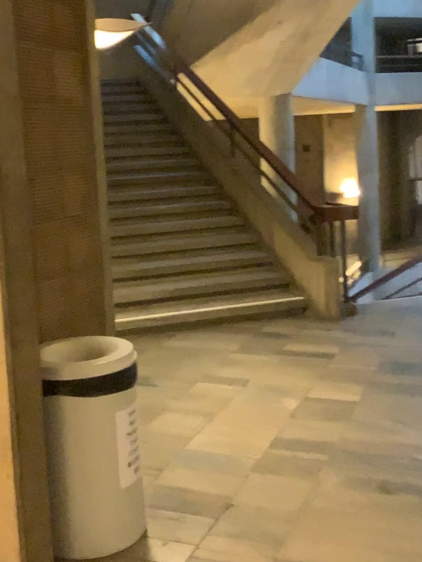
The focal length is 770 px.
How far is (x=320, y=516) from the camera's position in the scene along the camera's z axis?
3167mm

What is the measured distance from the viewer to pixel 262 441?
3.93 m

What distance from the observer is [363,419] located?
4.15 metres

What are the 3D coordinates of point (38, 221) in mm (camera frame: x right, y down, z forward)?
(-793, -275, 3514)

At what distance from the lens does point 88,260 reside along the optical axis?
11.9ft

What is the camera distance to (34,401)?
2638 millimetres

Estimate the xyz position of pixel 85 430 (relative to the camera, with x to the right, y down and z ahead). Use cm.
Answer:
(-47, 55, 291)

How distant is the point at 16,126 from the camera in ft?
8.22

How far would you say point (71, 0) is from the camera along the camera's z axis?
3430 mm

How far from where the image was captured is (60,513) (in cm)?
292

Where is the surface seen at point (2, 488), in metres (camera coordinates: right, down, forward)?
(-0.70, 0.69, 2.62)

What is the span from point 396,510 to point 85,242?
5.73ft

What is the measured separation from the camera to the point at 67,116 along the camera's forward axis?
137 inches
